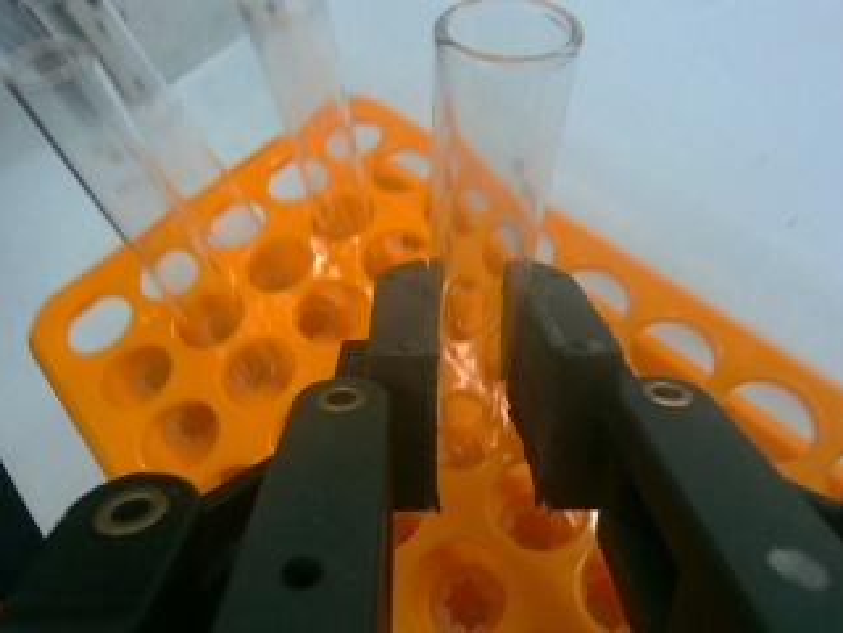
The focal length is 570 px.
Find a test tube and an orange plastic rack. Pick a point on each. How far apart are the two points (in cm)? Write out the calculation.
Test tube: at (59, 85), depth ≈ 9.4 cm
Orange plastic rack: at (175, 404), depth ≈ 13.4 cm
Offset across the image ≈ 5.9 cm
Depth offset = 13.4 - 9.4 = 4.0 cm
Straight-line distance = √(offset across the image² + depth offset²) = √(5.9² + 4.0²) = 7.1 cm
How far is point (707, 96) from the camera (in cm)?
23.5
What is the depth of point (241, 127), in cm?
26.0
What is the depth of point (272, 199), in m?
0.167
